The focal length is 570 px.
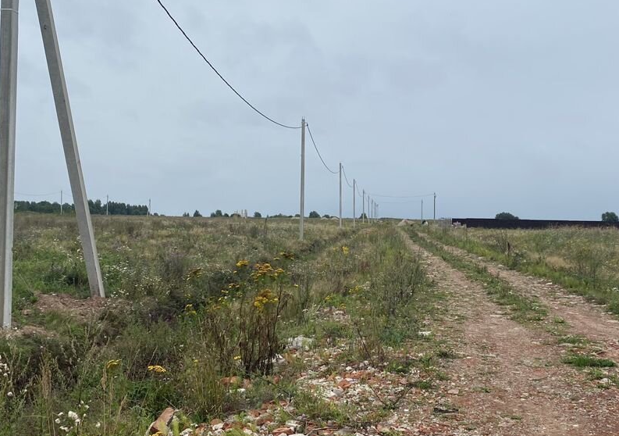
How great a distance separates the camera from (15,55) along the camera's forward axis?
28.0 ft

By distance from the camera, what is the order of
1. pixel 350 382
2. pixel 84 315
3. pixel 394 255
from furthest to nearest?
pixel 394 255
pixel 84 315
pixel 350 382

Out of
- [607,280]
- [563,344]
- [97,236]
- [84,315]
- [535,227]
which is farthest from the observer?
[535,227]

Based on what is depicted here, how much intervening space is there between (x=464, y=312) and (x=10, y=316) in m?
6.93

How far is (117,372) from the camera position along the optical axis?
544cm

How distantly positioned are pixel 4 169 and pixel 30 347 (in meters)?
2.60

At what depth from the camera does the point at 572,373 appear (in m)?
6.18

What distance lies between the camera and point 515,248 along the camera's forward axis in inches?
874

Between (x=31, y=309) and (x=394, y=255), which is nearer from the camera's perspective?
(x=31, y=309)

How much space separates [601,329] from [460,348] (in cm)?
274

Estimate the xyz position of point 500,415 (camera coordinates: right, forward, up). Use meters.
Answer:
(1.71, 5.01, -1.76)

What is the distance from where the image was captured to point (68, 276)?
1249cm

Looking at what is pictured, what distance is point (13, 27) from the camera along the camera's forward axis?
27.8ft

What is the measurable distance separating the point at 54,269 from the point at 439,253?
14.4 m

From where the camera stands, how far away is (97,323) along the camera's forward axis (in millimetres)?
8871

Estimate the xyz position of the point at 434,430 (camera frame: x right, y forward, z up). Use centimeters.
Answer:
(105, 473, -177)

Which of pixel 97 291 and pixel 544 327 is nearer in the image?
pixel 544 327

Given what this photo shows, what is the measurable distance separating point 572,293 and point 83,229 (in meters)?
9.83

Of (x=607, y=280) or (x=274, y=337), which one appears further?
(x=607, y=280)

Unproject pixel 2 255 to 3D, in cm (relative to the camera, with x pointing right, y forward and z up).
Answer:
(-413, 848, -50)

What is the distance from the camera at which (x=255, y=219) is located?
5964cm

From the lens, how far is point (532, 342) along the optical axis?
25.2 feet

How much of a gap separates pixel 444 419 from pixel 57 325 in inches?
254
